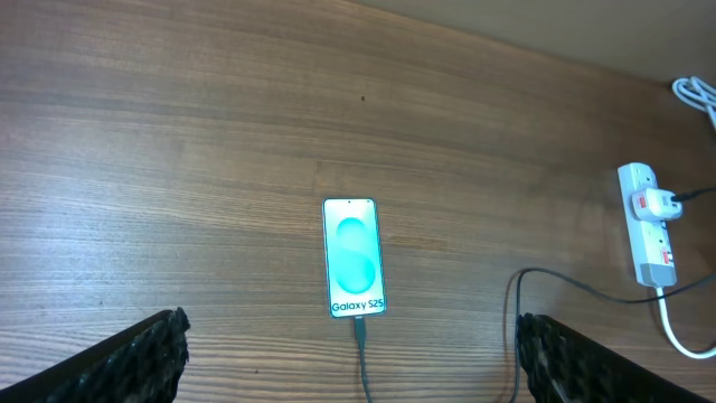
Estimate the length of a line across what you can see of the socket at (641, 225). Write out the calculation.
Real size ≈ 5.9 cm
Endpoints: (628, 228), (664, 221)
Size in the image = √((664 - 628)² + (228 - 221)²) = 37 px
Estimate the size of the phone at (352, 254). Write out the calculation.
Real size ≈ 14.2 cm
Endpoints: (347, 200), (358, 315)
Size in the image = √((358 - 347)² + (315 - 200)²) = 116 px
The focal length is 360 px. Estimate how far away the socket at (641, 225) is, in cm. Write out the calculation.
Distance from the camera = focal length × real size / size in the image = 360 × 5.9 / 37 = 57.4 cm
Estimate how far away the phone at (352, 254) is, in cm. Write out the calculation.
Distance from the camera = focal length × real size / size in the image = 360 × 14.2 / 116 = 44.1 cm
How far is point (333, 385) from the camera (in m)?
0.407
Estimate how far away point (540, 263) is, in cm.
53.0
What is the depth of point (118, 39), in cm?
45.2
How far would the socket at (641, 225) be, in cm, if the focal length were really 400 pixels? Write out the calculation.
Distance from the camera = focal length × real size / size in the image = 400 × 5.9 / 37 = 63.8 cm
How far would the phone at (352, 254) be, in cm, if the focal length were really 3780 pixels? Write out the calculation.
Distance from the camera = focal length × real size / size in the image = 3780 × 14.2 / 116 = 462.7 cm
